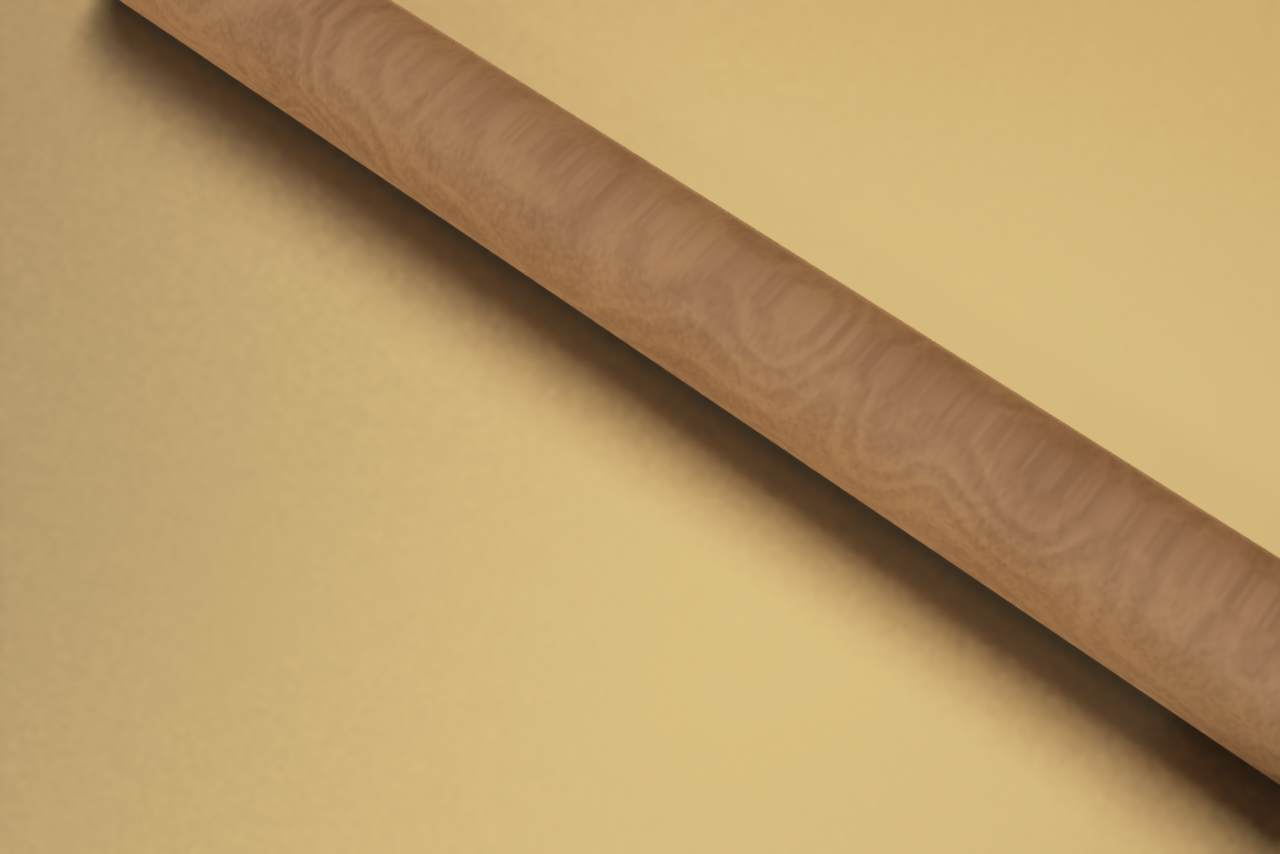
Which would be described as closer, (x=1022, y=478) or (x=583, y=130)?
(x=1022, y=478)

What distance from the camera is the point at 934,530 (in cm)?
23.2

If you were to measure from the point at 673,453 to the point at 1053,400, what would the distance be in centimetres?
5.9

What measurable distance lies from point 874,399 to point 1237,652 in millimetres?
57

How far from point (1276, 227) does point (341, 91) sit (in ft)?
0.502

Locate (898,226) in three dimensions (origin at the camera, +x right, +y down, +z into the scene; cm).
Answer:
(4.2, -3.3, 27.8)

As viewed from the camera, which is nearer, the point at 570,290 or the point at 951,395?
the point at 951,395

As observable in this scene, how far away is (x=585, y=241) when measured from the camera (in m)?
0.248

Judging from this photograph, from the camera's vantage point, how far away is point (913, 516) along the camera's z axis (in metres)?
0.233

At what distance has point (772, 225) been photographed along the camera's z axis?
27.8 cm

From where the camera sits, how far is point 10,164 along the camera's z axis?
0.933 ft

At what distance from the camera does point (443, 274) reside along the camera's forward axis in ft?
0.895

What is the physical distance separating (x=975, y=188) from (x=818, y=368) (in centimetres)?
6.4

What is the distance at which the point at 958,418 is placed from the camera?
229mm

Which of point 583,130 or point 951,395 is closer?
point 951,395

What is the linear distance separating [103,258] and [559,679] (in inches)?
4.15

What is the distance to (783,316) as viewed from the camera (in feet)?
0.780

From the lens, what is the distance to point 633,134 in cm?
28.8

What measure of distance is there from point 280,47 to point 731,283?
8.6 cm

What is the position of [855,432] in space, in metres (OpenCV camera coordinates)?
(0.030, 0.001, 0.233)

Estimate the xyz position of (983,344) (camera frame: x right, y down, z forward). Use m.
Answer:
(0.054, -0.013, 0.266)
